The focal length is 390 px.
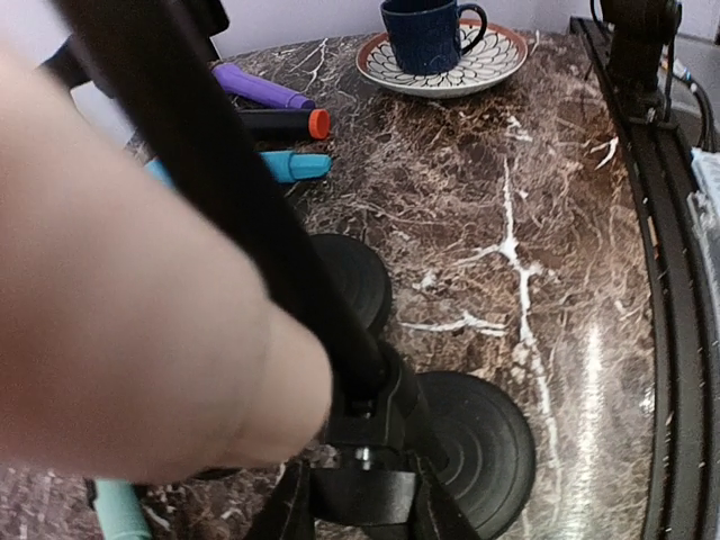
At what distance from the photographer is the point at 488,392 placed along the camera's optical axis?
0.209 m

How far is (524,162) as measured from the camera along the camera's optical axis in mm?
314

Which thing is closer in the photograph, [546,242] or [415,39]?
[546,242]

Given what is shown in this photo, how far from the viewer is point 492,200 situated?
299mm

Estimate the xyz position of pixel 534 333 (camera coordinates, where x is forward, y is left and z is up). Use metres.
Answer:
(0.232, -0.121, -0.040)

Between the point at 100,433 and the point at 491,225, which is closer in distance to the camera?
the point at 100,433

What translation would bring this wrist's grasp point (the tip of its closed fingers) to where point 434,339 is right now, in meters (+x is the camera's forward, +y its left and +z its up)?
(0.157, -0.053, 0.010)

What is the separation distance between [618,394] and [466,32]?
46.7 centimetres

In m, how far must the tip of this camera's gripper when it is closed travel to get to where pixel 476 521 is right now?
0.122

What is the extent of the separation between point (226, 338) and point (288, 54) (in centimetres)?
65.9

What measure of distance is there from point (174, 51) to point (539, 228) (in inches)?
11.56

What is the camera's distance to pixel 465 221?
29.6 cm

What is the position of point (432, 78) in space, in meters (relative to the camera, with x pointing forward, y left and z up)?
(0.407, -0.096, 0.227)

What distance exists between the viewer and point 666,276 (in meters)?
0.222

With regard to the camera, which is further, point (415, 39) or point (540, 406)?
point (415, 39)

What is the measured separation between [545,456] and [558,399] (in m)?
0.036

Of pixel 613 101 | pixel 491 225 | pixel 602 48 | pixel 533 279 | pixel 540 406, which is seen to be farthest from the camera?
pixel 602 48

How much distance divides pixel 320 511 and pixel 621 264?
0.897ft

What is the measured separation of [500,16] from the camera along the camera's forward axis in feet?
1.657

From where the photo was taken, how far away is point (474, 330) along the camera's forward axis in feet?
0.806

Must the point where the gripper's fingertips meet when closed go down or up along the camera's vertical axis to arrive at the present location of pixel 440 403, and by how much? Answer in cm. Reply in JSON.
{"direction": "down", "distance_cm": 2.2}

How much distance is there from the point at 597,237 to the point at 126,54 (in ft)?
1.020

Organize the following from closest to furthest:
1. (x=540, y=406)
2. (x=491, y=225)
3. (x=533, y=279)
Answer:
1. (x=540, y=406)
2. (x=533, y=279)
3. (x=491, y=225)

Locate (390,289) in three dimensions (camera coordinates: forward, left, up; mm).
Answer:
(272, -29, -12)

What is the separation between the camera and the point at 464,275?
27.0cm

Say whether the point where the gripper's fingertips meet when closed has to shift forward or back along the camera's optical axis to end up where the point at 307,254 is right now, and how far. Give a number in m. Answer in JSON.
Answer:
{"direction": "back", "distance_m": 0.037}

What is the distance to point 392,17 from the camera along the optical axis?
35.9 centimetres
